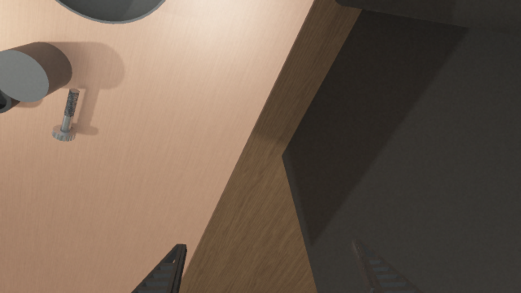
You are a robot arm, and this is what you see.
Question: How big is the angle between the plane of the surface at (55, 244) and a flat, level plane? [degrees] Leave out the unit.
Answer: 0

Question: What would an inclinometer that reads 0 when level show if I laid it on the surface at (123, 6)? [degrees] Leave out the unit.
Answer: 58

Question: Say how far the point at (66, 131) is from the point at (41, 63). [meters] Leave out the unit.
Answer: 0.07

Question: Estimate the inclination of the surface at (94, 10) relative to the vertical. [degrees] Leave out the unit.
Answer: 20

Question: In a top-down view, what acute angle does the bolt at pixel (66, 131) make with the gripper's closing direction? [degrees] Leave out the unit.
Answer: 63

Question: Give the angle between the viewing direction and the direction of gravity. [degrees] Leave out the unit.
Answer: 29

